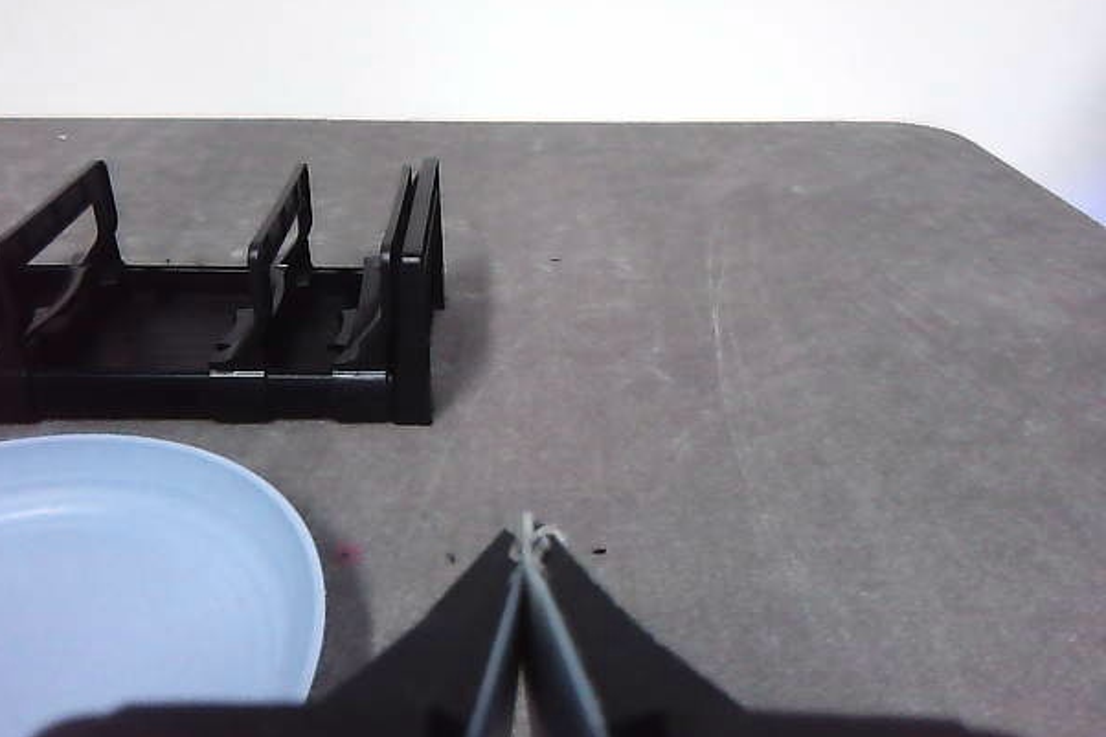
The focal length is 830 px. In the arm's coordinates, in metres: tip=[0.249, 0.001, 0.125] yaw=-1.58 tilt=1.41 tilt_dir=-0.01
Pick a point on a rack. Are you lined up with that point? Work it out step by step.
Rack: at (270, 337)
Where the gripper would land, going straight down: below the image
Offset right in the image ~ -0.115 m
Offset up in the image ~ 0.235 m
Image right, in the arm's axes = (cos(yaw), sin(yaw)) = (cos(-1.58), sin(-1.58)) = (-0.009, -1.000)
Image up, in the arm's axes = (-sin(yaw), cos(yaw)) = (1.000, -0.009)
Move = offset right * image right + offset up * image up = -0.115 * (-0.009, -1.000) + 0.235 * (1.000, -0.009) = (0.236, 0.113) m
New position = tip + move = (0.249, 0.001) + (0.236, 0.113) = (0.485, 0.114) m
Distance to move = sqrt(0.236**2 + 0.113**2) = 0.262 m
Lined up (within 0.02 m)? 0.262 >= 0.02, so no
